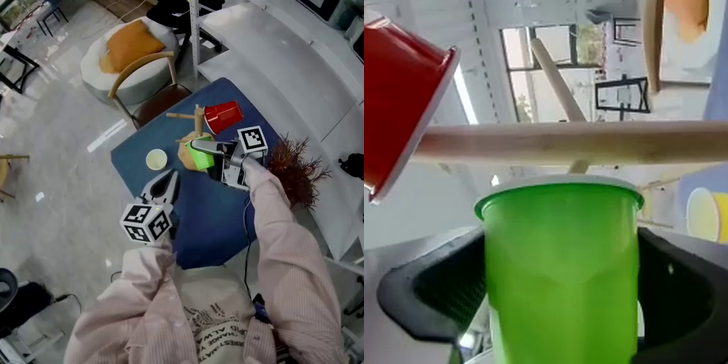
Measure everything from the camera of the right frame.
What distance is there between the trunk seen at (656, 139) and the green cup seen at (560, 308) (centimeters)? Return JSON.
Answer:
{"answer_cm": 8.0}
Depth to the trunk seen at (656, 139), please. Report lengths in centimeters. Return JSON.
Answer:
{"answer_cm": 8.0}
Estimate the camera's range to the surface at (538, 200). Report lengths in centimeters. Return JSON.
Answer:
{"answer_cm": 8.3}
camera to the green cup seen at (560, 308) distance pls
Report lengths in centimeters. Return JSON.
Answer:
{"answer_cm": 8.0}
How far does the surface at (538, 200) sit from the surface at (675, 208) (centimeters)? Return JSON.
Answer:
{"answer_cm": 217.8}
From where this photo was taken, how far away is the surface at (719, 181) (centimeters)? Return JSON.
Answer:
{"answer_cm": 26.4}
